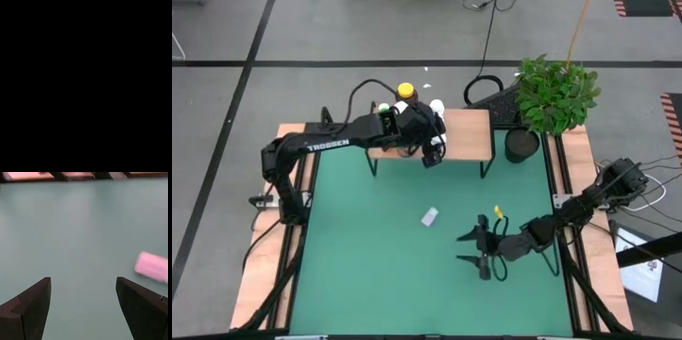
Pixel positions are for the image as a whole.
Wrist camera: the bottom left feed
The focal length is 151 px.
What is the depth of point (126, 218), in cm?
36.5
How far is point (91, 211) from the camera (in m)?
0.394
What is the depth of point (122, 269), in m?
0.248
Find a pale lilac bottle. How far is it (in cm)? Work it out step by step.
Position in the image: (161, 269)
Edges: (158, 280), (166, 258)
Apparent size = √((166 - 158)² + (280 - 258)²) = 23 px
Actual size ≈ 3.4 cm
Distance from the camera = focal length · actual size / apparent size = 151 · 3.4 / 23 = 22.3 cm
